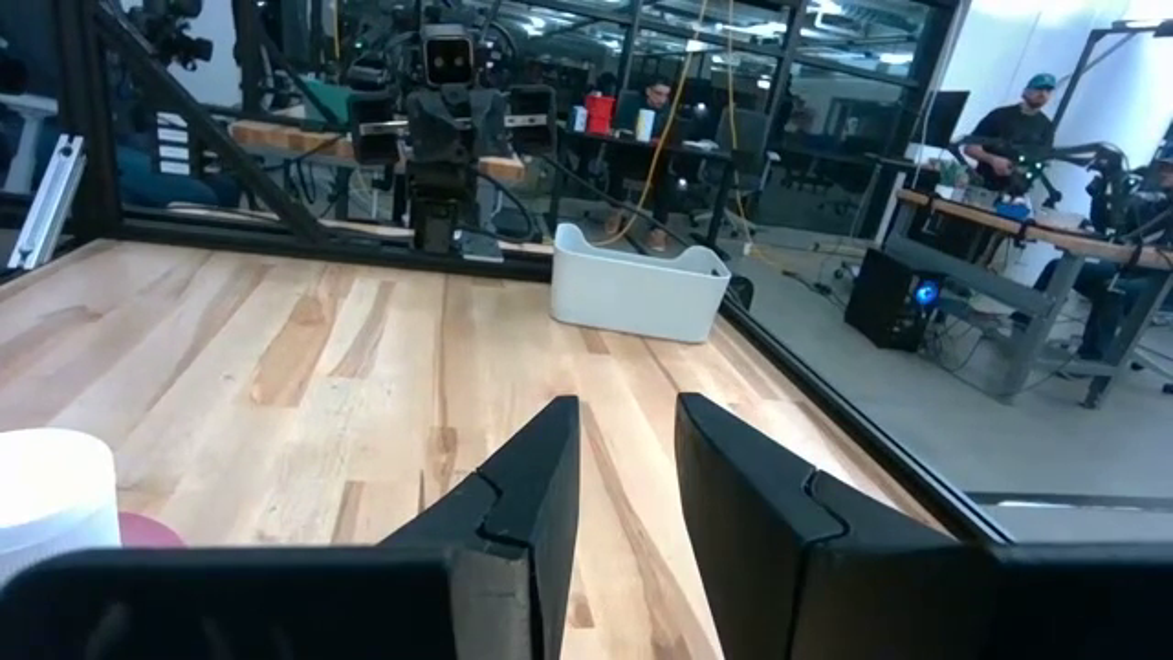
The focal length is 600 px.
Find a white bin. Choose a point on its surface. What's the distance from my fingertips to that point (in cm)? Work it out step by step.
Where the fingertips would meet: pixel (644, 432), depth ~ 10.9 cm
White bin: pixel (636, 294), depth ~ 63.5 cm
Forward = object depth - fingertip depth = 63.5 - 10.9 = 52.6 cm
Right of the fingertips ~ 4.3 cm
Down from the fingertips ~ -5.7 cm
Straight-line distance = sqrt(forward**2 + right**2 + down**2) = sqrt(52.6**2 + 4.3**2 + (-5.7)**2) = 53.1 cm
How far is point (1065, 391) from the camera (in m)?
3.306
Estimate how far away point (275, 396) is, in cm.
42.7
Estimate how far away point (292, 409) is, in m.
0.416
